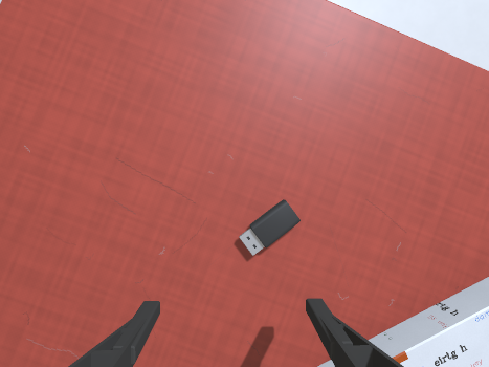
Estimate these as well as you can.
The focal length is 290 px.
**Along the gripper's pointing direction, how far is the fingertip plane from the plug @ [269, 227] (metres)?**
Close to 0.030 metres.

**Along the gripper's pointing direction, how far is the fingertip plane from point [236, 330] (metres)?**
Close to 0.036 metres.

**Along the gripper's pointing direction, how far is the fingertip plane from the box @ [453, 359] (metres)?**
Close to 0.018 metres.

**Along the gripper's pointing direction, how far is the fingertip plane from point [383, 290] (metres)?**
Close to 0.041 metres.

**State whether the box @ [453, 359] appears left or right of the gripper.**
Pretty sure it's right.

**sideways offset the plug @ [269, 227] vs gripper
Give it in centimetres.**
Probably 2.2 centimetres to the right.

